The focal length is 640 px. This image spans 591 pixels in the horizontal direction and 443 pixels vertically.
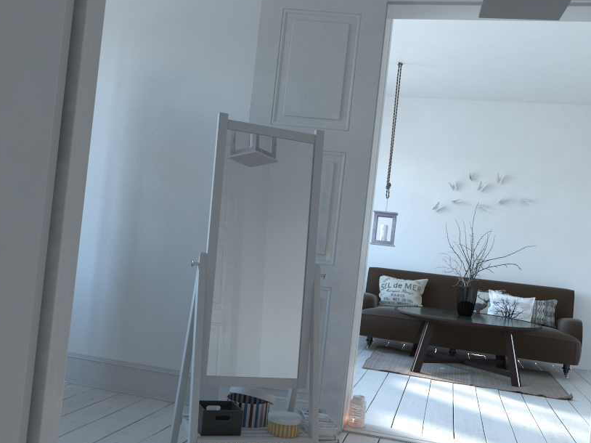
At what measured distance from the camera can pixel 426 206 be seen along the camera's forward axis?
7.33m

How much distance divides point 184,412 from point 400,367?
8.82 ft

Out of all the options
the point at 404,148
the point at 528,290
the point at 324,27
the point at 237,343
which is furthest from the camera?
the point at 404,148

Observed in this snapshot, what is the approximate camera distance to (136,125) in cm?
384

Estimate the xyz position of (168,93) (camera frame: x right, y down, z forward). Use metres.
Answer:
(-0.75, -0.75, 3.81)

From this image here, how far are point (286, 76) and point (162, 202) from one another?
1.03 meters

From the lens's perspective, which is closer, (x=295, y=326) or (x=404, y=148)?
(x=295, y=326)

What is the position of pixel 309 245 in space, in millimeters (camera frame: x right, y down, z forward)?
(62, 107, 2825)

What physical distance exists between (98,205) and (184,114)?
2.50ft

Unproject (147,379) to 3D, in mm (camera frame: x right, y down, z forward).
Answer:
(-867, 922, 3710)

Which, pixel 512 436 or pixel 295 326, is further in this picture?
pixel 512 436

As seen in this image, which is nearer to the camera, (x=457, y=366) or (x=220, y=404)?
(x=220, y=404)

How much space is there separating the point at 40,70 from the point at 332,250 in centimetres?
275

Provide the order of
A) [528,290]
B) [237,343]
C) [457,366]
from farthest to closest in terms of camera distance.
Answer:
[528,290]
[457,366]
[237,343]

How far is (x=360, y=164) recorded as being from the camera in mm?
3417

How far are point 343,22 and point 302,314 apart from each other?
1628 mm

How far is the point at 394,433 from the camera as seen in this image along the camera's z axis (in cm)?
348

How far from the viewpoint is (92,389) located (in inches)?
147

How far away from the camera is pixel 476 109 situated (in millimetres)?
7279

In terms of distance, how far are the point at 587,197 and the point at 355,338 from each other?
444 centimetres

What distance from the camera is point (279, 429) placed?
103 inches

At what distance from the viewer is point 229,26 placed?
12.3 ft

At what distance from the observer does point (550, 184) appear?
7.05 metres
